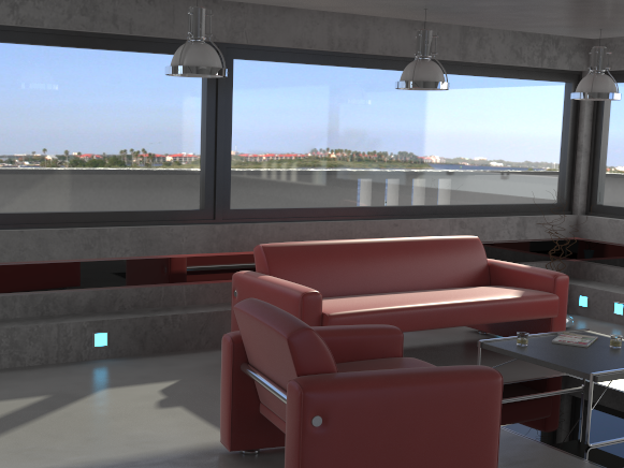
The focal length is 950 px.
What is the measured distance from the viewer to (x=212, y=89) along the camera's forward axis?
7.86m

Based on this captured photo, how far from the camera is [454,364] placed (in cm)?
741

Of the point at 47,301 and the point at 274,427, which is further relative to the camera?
the point at 47,301

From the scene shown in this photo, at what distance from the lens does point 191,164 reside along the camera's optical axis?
7.89 m

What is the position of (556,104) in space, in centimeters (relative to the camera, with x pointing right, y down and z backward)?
(254, -134, -1008)

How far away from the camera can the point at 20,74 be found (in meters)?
7.06

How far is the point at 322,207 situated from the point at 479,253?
1.44 metres

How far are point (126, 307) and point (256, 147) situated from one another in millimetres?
1792

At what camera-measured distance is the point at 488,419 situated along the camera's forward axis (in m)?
4.45

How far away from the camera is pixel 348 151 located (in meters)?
8.73

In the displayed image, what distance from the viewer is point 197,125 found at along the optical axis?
25.9ft

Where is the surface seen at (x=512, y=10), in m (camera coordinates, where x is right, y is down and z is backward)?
(1.41, -1.57, -6.82)

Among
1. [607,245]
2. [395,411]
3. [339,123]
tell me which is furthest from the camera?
[607,245]

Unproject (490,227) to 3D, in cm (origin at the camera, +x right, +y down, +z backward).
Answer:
(176, -7, -956)

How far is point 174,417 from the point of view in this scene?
227 inches

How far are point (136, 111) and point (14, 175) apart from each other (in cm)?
111

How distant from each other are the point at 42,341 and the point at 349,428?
344cm

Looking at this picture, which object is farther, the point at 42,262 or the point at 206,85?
the point at 206,85

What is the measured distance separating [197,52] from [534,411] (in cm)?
314

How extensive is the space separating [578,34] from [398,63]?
1577 millimetres

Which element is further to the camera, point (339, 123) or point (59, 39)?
point (339, 123)

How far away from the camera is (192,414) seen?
5821mm

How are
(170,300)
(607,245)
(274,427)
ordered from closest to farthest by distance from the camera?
(274,427), (170,300), (607,245)
